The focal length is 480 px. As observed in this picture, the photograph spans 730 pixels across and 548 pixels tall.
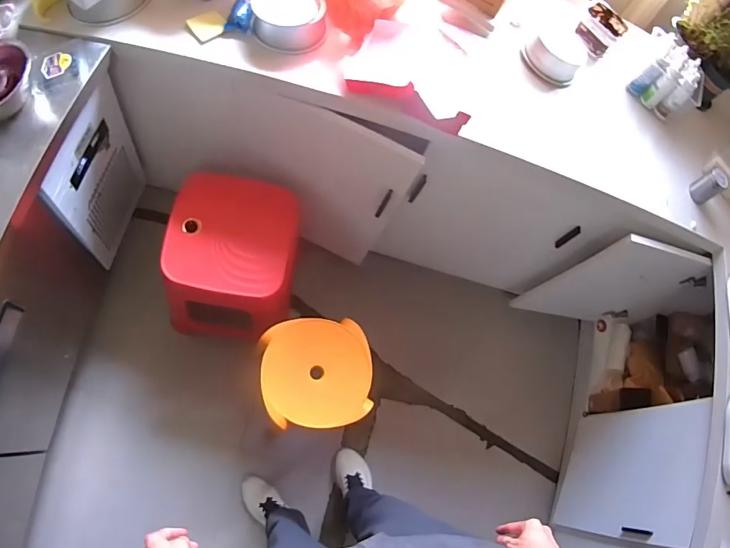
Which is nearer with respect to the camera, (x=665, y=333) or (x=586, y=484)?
(x=586, y=484)

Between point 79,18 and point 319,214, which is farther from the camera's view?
point 319,214

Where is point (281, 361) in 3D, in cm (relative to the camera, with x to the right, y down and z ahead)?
(-18.4, 19.7, 105.9)

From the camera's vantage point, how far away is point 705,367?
1410mm

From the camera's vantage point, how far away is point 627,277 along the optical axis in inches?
51.73

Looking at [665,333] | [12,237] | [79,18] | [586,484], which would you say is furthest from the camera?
[665,333]

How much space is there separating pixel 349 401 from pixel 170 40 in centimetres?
88.1

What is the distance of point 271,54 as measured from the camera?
3.038ft

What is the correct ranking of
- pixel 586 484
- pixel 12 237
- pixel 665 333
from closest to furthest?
1. pixel 12 237
2. pixel 586 484
3. pixel 665 333

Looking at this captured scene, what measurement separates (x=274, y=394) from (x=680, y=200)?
1132mm

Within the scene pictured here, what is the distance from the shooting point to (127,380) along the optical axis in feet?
4.441

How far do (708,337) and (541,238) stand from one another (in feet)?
2.866

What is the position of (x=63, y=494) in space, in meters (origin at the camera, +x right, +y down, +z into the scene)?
(-0.905, 0.710, 1.164)

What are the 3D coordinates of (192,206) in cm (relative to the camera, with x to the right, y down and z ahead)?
(-41.1, -15.7, 109.2)

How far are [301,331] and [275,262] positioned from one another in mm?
168

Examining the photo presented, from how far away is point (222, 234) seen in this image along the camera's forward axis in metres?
1.083

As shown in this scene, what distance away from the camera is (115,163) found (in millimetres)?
1111

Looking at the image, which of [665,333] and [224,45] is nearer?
[224,45]

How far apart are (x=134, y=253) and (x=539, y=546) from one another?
1324 mm

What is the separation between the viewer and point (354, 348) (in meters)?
1.104

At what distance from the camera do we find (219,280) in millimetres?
1038

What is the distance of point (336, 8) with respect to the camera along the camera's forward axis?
0.918 m

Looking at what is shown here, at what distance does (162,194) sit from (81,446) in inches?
36.01
